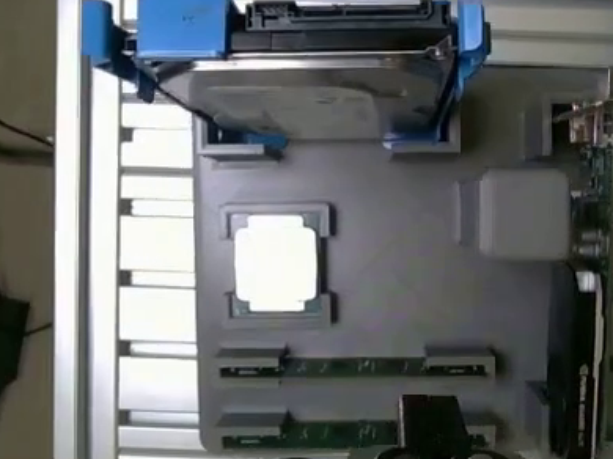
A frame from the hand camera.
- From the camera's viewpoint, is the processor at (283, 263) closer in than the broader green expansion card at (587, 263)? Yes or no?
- no
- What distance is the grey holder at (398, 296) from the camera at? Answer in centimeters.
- That's 32.8 cm.
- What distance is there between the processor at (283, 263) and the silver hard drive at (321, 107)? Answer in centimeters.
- Straight line: 10.3 cm.
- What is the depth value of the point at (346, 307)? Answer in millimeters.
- It's about 332 mm away.
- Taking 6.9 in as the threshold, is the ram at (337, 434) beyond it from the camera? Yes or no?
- yes
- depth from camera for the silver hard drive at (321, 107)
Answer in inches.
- Close to 9.7 in.
